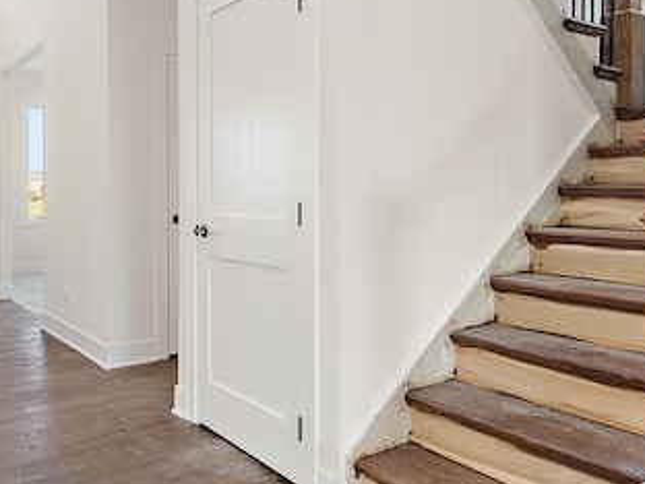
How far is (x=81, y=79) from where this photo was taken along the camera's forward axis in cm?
428

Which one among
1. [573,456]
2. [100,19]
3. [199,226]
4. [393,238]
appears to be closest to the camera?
[573,456]

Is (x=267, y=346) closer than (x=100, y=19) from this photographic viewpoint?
Yes

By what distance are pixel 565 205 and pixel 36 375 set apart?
119 inches

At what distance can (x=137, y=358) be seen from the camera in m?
4.12

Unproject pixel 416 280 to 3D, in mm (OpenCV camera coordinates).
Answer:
(333, 132, 2489)

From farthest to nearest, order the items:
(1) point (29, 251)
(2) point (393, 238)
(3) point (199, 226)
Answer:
1. (1) point (29, 251)
2. (3) point (199, 226)
3. (2) point (393, 238)

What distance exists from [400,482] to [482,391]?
49cm

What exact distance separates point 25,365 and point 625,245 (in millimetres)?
3375

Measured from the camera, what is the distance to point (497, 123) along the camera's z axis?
2770 mm

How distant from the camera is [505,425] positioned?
219 cm

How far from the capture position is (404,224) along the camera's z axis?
7.95ft

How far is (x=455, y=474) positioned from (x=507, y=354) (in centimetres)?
45

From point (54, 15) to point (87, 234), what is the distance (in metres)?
1.83

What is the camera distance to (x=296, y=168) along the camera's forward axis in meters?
2.42

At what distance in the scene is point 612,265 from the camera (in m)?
2.68

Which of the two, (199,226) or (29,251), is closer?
(199,226)

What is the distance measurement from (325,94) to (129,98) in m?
2.17

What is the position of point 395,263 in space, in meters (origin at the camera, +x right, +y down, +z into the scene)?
(0.25, 0.07, 2.41)

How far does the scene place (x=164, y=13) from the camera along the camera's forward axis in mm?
4070

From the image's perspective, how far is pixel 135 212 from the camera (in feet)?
13.3

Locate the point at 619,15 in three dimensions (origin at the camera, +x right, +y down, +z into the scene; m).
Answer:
(1.46, -1.14, 3.37)

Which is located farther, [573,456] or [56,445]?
[56,445]
